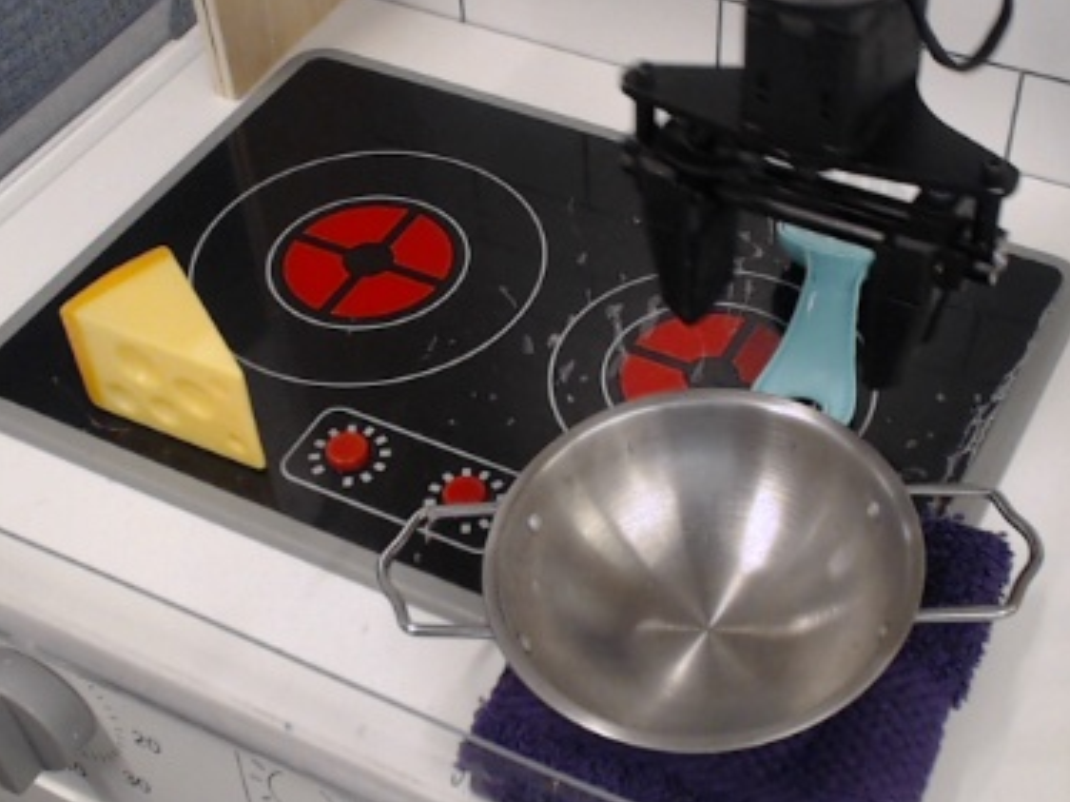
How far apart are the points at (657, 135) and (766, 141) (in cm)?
4.3
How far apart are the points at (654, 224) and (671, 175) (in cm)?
1.7
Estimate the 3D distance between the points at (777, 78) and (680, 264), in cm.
6.5
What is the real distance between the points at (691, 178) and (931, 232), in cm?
6.2
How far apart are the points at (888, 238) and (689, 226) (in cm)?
5.4
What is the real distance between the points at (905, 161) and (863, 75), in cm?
2.3
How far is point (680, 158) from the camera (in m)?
0.432
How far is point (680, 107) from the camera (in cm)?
42.3
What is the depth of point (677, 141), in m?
0.434
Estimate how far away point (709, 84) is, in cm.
43.0
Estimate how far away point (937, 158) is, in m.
0.403
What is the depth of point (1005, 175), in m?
0.398
